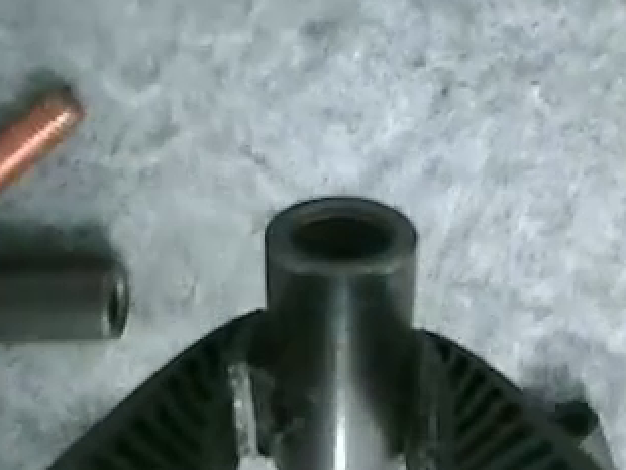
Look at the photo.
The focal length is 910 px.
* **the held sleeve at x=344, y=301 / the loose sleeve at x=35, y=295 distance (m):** 0.108
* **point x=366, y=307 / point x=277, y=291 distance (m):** 0.011
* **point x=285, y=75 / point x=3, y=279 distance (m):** 0.073
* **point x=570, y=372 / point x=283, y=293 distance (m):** 0.118
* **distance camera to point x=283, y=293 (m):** 0.110
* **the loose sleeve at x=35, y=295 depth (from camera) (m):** 0.196
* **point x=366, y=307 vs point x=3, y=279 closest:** point x=366, y=307
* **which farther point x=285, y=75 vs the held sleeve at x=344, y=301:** point x=285, y=75
